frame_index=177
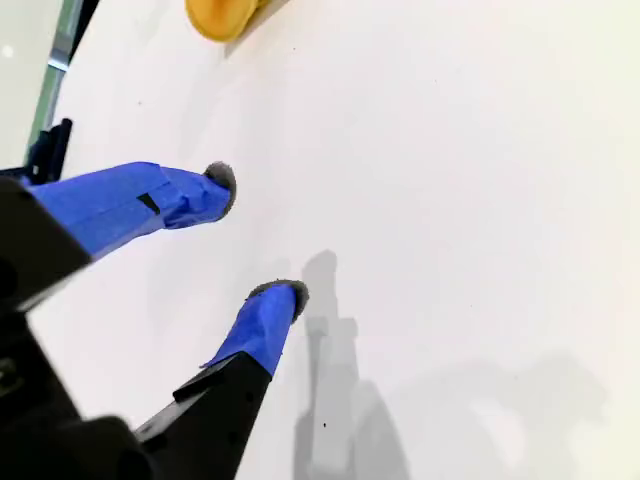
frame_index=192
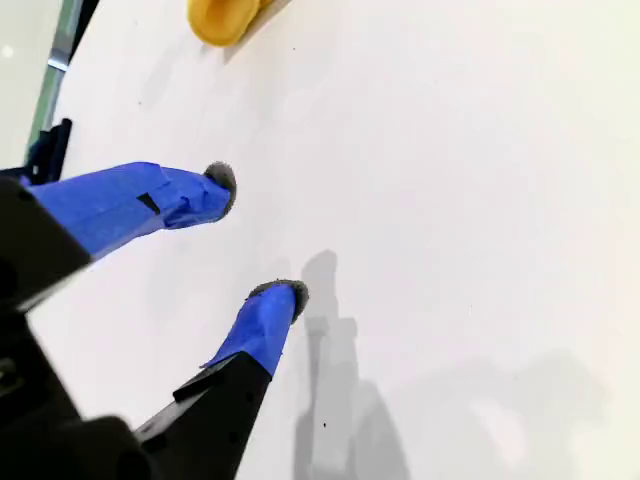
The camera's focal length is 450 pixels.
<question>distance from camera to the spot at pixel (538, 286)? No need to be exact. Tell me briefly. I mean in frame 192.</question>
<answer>I'd say 4 inches.</answer>
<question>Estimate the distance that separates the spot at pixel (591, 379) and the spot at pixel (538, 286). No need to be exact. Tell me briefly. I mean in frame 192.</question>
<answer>That's roughly 1 inch.</answer>
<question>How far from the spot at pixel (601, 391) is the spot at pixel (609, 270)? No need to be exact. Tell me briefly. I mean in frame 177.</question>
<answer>approx 1 inch</answer>
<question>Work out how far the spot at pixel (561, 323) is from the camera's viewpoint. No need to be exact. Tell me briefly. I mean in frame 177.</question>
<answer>About 4 inches.</answer>
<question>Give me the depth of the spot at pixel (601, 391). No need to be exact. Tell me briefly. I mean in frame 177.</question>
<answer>It's roughly 4 inches from the lens.</answer>
